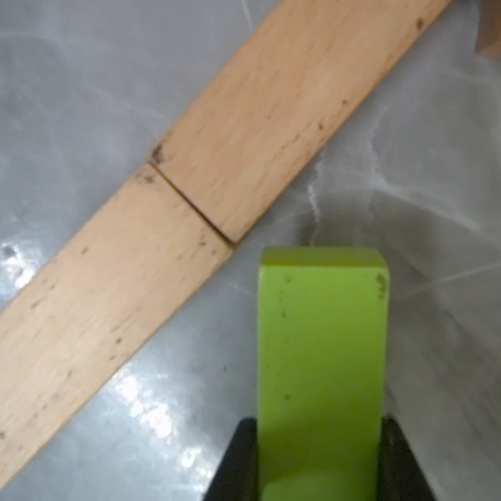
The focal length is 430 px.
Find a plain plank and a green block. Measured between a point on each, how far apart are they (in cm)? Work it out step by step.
Plain plank: pixel (148, 250), depth ≈ 8.6 cm
Green block: pixel (325, 287), depth ≈ 8.0 cm
Gap in the image plane ≈ 3.6 cm
Depth gap = 8.6 − 8.0 = 0.6 cm
Distance = √(gap in the image plane² + depth gap²) = √(3.6² + 0.6²) = 3.6 cm
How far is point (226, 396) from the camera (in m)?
0.10
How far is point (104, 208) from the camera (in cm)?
8.5
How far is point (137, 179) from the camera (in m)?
0.09
